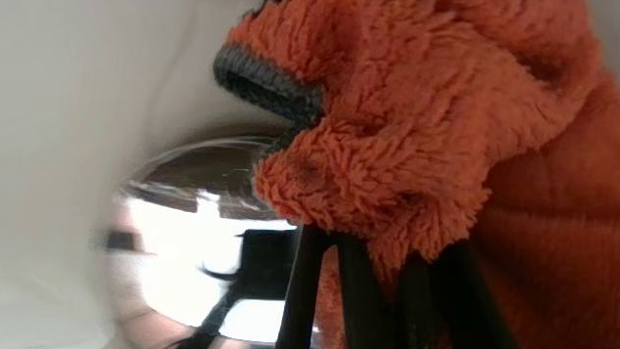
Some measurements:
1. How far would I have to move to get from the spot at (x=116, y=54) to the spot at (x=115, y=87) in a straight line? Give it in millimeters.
8 mm
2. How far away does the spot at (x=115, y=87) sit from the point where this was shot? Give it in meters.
0.164 m
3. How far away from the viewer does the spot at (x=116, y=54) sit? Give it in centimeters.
16.2 cm
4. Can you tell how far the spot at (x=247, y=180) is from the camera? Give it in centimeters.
14.3 cm
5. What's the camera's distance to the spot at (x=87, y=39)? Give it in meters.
0.162 m
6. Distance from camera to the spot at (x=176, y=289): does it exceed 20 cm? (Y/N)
N
